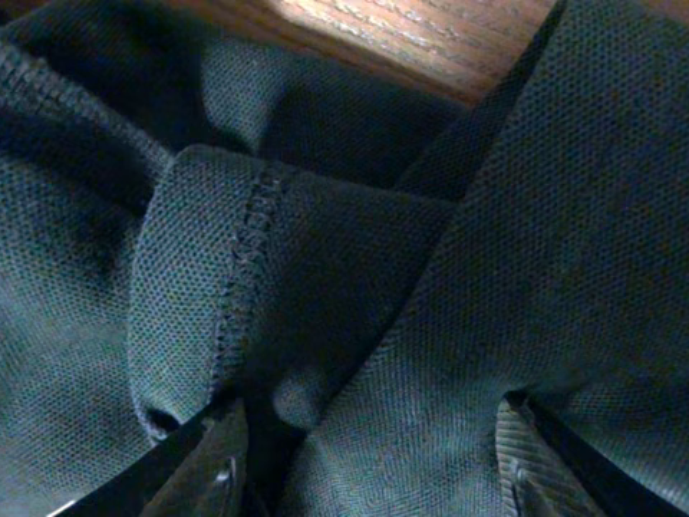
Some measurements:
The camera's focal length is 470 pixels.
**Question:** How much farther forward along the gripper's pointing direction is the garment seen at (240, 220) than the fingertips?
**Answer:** 0.3 inches

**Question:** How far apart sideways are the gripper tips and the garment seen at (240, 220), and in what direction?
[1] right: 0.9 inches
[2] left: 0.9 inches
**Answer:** [2]

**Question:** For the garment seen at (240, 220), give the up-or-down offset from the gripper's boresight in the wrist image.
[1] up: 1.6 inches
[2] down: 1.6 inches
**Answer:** [1]

